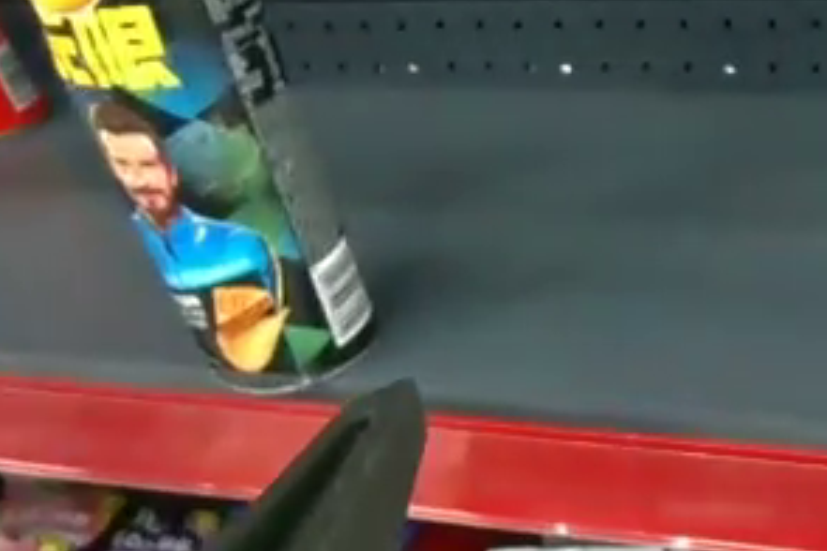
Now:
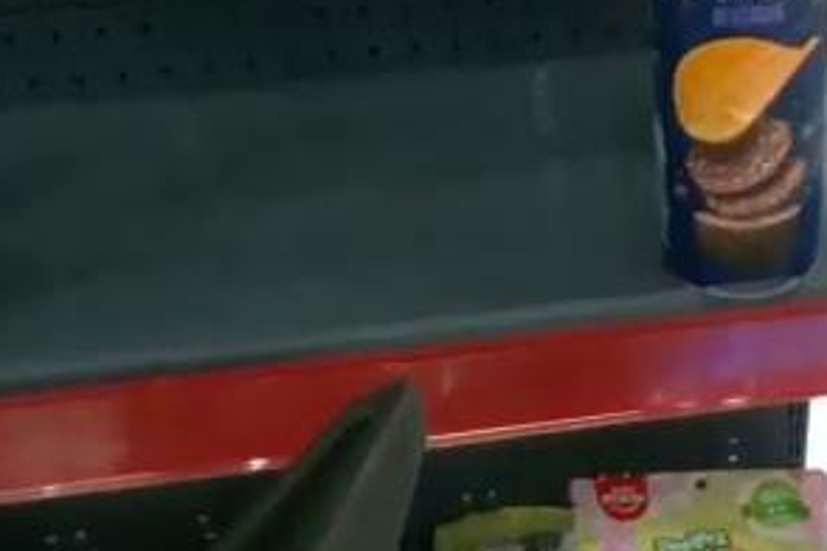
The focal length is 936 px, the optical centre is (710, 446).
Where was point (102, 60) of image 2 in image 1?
[593, 52]
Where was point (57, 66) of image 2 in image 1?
[552, 53]
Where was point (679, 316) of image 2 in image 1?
out of view
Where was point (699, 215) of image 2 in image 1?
out of view
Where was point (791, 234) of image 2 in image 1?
out of view
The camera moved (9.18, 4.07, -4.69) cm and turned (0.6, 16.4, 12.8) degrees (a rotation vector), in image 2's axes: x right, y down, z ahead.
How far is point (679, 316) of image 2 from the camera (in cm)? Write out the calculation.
Match in image 1: out of view, so can't triangulate
Depth ≈ 37.5 cm
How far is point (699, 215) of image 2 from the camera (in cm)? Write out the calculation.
Match in image 1: out of view, so can't triangulate
Depth ≈ 35.8 cm
